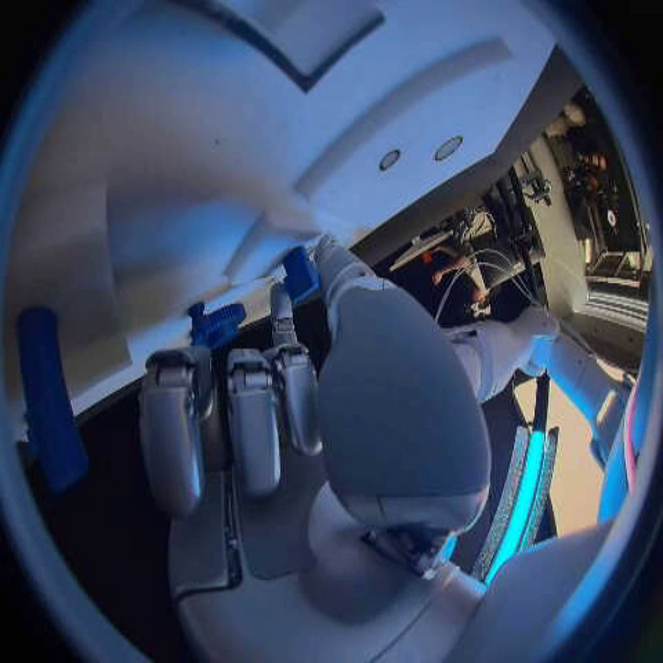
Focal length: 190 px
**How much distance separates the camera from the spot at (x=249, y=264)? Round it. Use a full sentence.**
The camera sees the spot at (x=249, y=264) at a depth of 11 cm.

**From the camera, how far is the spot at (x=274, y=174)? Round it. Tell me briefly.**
The camera depth at the spot at (x=274, y=174) is 6 cm.

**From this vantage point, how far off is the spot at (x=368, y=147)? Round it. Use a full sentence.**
The camera is separated from the spot at (x=368, y=147) by 6 cm.

